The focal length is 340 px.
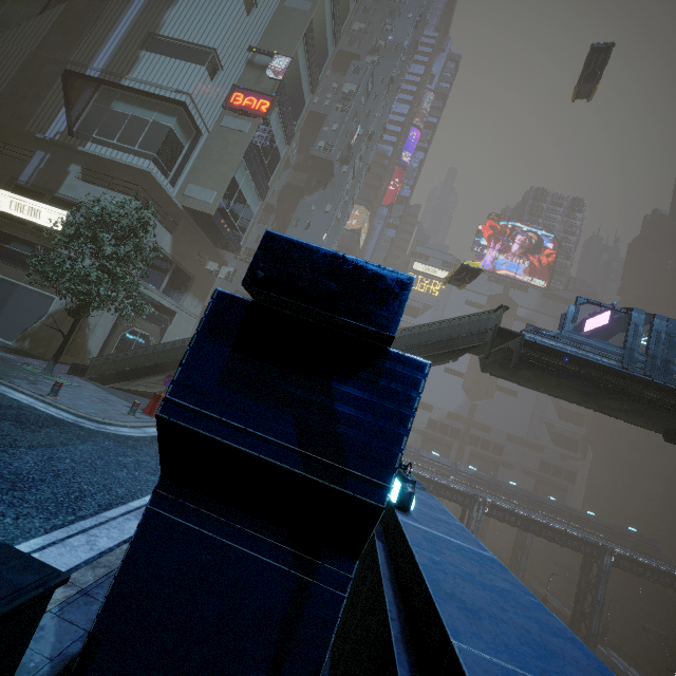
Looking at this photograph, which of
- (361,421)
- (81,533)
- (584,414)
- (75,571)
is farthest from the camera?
(584,414)

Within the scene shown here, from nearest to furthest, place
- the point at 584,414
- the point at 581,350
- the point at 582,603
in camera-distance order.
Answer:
the point at 581,350
the point at 582,603
the point at 584,414

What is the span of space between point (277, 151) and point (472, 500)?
42.4m

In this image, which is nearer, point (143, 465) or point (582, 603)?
point (143, 465)

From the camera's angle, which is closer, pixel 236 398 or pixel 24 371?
pixel 236 398

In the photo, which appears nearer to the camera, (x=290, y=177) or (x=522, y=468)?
(x=290, y=177)

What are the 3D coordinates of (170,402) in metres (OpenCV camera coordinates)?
(-1.21, 0.47, 2.45)

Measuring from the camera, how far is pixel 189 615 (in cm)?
255

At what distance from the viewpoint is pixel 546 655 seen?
204 centimetres

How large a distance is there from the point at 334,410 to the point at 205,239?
28252 mm

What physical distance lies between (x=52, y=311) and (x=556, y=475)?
297ft

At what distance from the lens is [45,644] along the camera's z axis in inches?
123

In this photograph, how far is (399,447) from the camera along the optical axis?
2.30m

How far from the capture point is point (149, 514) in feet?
8.95

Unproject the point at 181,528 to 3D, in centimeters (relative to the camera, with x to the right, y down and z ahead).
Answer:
(-125, 152, 269)

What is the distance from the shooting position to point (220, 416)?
240cm

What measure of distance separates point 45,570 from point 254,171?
94.0 ft

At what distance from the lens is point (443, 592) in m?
2.39

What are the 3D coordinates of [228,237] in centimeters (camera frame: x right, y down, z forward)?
(-839, -775, 2595)

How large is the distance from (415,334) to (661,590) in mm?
53980

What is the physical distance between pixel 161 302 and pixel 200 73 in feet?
50.5

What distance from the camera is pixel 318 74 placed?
3183 centimetres

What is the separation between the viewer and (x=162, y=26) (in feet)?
74.7
